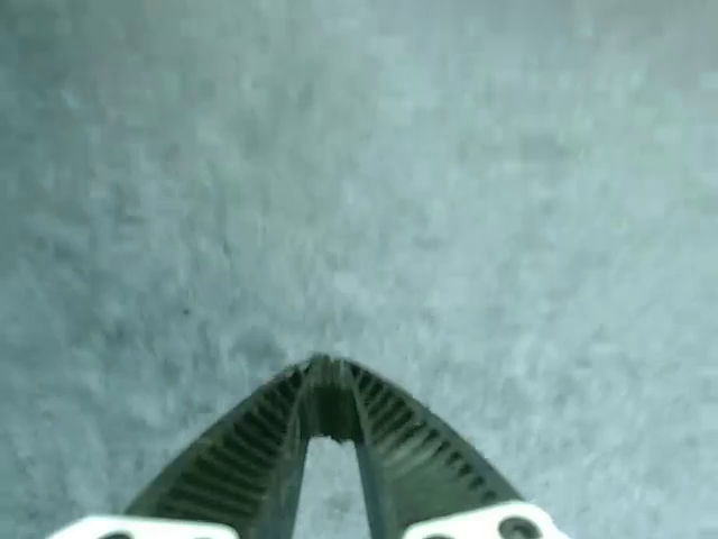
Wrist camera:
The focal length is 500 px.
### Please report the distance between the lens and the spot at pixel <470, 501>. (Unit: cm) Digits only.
8.2

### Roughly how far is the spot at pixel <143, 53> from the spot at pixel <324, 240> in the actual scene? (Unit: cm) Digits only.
8.6

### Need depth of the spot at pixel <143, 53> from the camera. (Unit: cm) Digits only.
16.8

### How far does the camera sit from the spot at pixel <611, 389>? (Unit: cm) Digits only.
17.4

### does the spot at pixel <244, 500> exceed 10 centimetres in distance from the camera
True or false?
False

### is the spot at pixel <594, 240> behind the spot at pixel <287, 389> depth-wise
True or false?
True

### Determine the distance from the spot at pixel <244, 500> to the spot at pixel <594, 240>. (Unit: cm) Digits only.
15.5

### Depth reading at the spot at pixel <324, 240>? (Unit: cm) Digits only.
16.5

